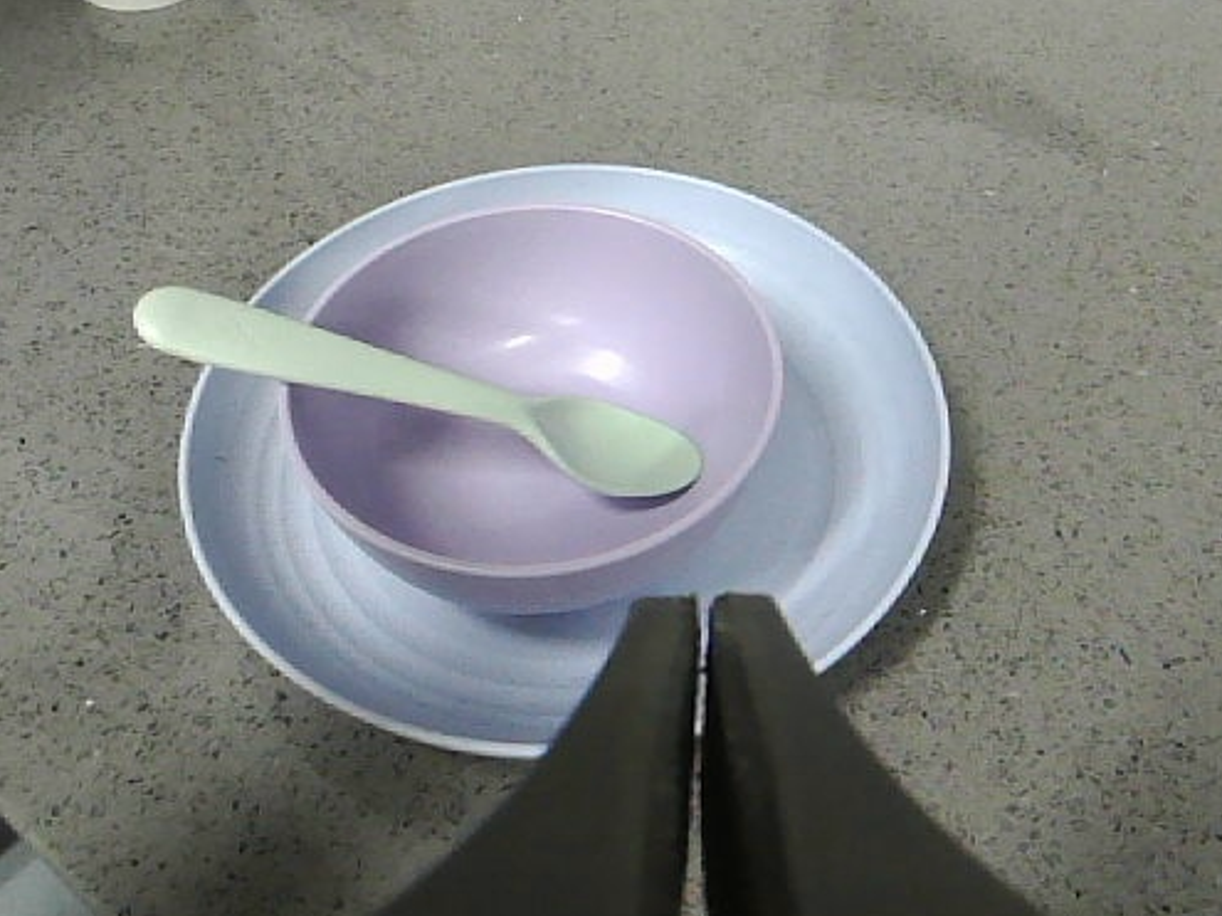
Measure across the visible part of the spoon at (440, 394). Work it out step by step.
Actual size ~ 15.8 cm
Edges: (143, 299), (695, 476)
Size in the image = sqrt((695 - 143)**2 + (476 - 299)**2) = 580 px
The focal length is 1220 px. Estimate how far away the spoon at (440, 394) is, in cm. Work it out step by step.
Depth = focal length * actual size / size in the image = 1220 * 15.8 / 580 = 33.2 cm
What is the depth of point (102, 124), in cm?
50.4
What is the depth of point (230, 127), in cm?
50.7
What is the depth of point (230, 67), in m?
0.535
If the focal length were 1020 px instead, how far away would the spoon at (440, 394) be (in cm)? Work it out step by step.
Depth = focal length * actual size / size in the image = 1020 * 15.8 / 580 = 27.8 cm
